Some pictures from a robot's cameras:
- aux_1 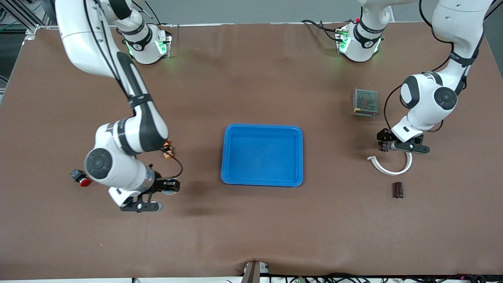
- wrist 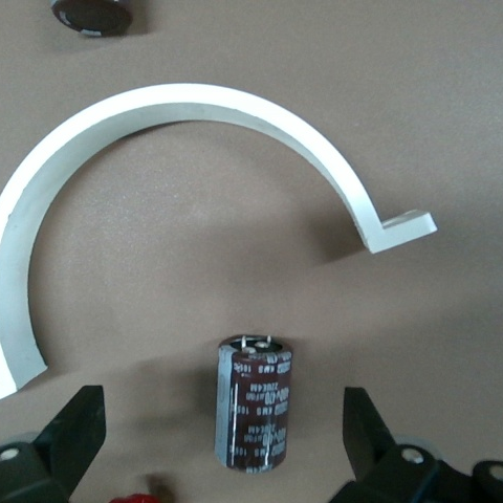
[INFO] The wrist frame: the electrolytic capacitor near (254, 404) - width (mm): 28
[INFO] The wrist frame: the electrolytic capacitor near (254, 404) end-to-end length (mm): 52
